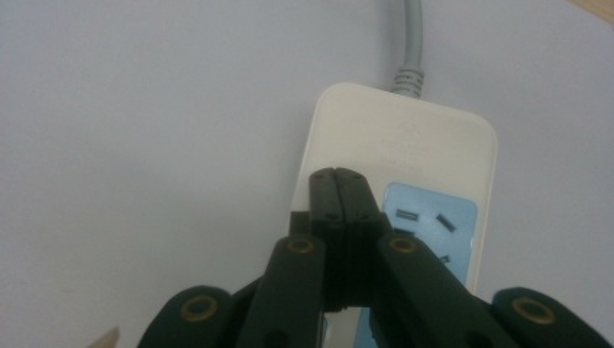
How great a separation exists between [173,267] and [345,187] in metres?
0.090

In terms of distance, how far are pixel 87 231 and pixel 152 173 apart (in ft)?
0.118

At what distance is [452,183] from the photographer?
11.4cm

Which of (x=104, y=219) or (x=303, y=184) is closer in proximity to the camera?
(x=303, y=184)

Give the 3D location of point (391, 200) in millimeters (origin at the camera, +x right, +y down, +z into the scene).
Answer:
(30, 10, 112)

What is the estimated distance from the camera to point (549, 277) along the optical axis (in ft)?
0.467

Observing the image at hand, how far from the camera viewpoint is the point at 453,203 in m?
0.113

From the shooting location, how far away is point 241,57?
0.479ft

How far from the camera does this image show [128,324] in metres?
0.130

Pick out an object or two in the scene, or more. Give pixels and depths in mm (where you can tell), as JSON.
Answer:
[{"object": "blue socket panel", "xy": [435, 218], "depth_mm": 112}, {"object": "grey cord", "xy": [411, 36]}, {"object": "power strip", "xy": [413, 137], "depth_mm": 116}]

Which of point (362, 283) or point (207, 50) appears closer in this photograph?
point (362, 283)

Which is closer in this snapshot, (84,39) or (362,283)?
(362,283)

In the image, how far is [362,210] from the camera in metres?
0.079

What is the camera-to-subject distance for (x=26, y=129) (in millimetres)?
136

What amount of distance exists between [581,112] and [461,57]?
0.065m

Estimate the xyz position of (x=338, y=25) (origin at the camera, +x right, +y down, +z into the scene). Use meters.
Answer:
(0.015, -0.071, 0.151)

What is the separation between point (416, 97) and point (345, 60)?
42 millimetres

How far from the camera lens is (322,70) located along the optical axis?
0.148 meters
